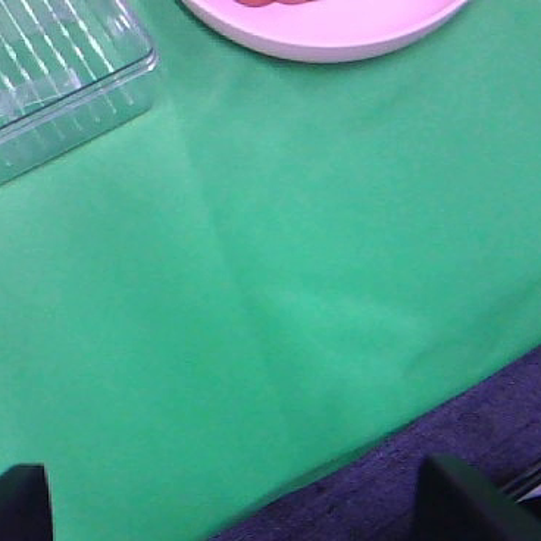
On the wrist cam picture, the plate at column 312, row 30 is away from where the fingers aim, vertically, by 7.9 cm up.
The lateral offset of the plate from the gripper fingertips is 5.0 cm to the right.
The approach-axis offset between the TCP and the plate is 32.9 cm.
